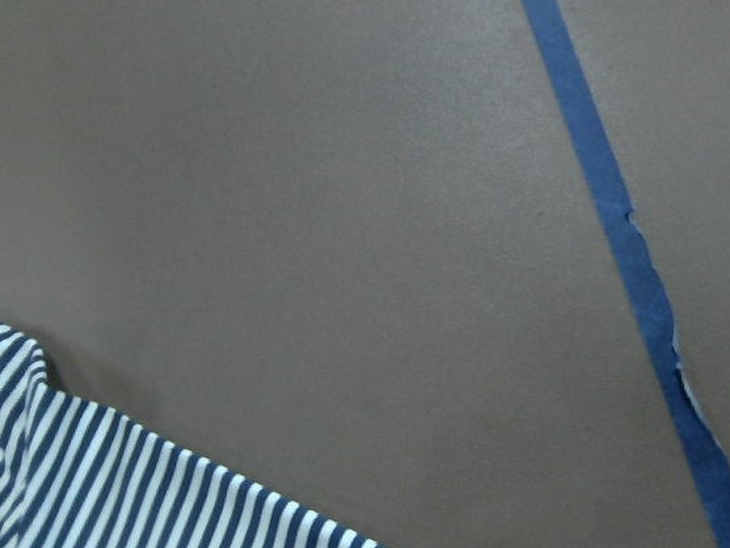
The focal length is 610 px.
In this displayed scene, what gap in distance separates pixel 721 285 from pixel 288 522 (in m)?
0.140

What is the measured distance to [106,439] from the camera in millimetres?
193

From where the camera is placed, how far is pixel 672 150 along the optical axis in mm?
176

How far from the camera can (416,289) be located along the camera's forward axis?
186 mm

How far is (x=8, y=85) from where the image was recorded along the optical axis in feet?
0.768

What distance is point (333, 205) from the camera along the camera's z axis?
19.7 centimetres

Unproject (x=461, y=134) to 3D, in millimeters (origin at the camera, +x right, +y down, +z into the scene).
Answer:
(31, -44, 191)

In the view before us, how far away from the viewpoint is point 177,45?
22.1 centimetres

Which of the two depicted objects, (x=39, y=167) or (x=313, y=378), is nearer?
(x=313, y=378)

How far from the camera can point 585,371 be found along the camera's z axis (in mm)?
171

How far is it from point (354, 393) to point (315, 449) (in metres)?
0.020

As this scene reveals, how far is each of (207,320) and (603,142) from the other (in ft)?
0.446

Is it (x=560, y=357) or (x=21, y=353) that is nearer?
(x=560, y=357)

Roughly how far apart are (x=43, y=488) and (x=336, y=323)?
105mm

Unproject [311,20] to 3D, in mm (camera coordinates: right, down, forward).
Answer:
(-19, -88, 211)

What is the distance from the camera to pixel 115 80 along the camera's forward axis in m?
0.224

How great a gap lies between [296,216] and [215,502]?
0.299ft

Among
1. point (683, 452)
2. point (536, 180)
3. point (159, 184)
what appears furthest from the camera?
point (159, 184)

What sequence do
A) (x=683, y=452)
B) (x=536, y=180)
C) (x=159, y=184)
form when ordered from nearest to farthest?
1. (x=683, y=452)
2. (x=536, y=180)
3. (x=159, y=184)

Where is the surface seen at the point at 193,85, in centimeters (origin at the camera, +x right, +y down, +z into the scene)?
(-6.1, -6.7, 21.6)

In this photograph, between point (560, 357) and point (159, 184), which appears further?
point (159, 184)

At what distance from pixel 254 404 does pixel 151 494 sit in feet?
0.136

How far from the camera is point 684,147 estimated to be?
17.6cm
